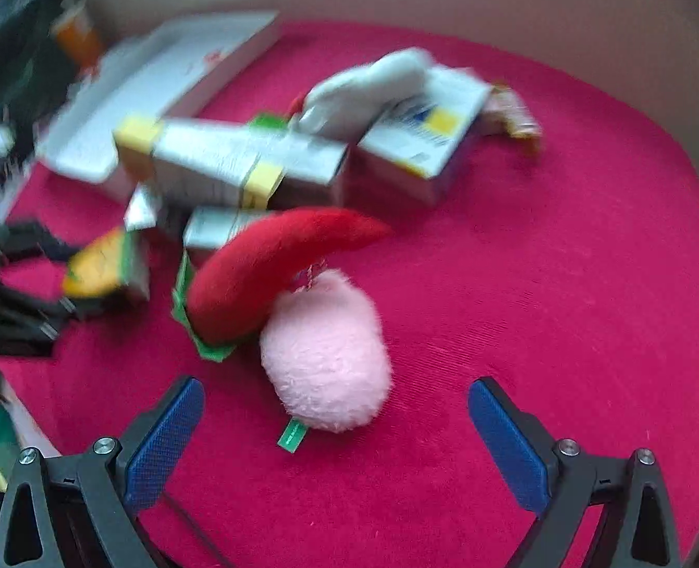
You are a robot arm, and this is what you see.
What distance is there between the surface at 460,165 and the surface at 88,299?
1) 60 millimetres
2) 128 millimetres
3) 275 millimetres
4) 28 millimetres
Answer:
3
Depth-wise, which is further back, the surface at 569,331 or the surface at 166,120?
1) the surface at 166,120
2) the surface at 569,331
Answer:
1
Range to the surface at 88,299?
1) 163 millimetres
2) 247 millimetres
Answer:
1
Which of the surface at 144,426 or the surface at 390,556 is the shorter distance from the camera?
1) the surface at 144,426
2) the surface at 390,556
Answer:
1
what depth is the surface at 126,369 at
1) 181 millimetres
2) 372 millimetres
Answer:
1
